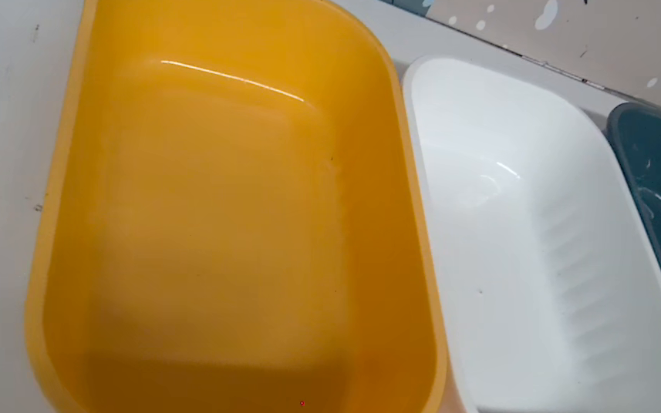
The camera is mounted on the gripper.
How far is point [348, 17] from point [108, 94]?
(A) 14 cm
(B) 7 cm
A

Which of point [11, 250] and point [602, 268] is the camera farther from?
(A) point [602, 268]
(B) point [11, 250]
A

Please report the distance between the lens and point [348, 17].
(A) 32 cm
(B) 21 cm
A

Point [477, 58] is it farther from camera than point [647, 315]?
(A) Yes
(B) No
A

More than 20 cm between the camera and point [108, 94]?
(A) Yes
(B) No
A

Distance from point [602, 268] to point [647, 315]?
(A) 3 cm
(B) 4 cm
B

